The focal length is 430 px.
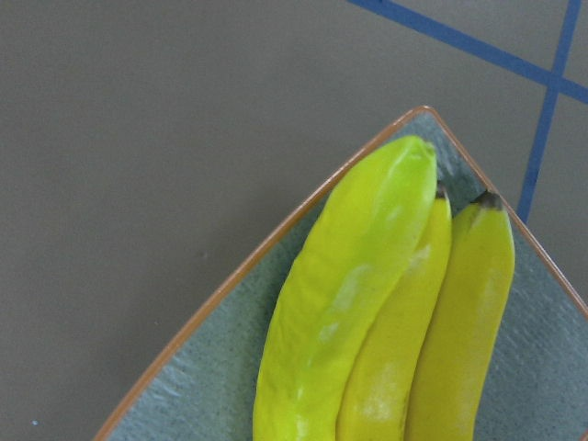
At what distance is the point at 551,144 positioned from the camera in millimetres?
290

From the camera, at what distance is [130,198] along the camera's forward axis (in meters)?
0.22

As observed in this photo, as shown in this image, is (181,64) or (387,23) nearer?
(181,64)

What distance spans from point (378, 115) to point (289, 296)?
0.447 ft

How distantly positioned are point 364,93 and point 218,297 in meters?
0.15

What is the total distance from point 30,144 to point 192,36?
0.10 m

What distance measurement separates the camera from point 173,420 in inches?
7.11

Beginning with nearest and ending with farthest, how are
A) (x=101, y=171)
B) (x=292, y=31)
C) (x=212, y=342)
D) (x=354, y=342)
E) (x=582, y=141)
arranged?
1. (x=354, y=342)
2. (x=212, y=342)
3. (x=101, y=171)
4. (x=292, y=31)
5. (x=582, y=141)

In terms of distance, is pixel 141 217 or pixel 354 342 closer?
pixel 354 342

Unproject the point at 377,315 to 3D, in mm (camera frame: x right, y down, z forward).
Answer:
(33, 37, 168)

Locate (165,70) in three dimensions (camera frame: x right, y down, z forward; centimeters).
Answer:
(-6.5, -7.7, 21.7)

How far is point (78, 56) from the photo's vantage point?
205mm

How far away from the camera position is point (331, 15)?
0.24 meters

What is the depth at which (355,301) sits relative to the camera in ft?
0.51

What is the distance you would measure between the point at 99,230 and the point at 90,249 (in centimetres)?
1.1

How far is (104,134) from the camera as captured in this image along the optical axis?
0.21 m

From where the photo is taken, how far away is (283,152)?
9.38 inches

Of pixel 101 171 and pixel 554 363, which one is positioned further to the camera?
pixel 554 363

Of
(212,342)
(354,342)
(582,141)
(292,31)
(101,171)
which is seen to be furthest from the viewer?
(582,141)

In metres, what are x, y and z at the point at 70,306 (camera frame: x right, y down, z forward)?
(-0.113, 0.043, 0.215)

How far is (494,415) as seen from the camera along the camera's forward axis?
23.9 cm

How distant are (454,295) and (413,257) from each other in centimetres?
3.2

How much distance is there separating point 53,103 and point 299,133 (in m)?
0.12
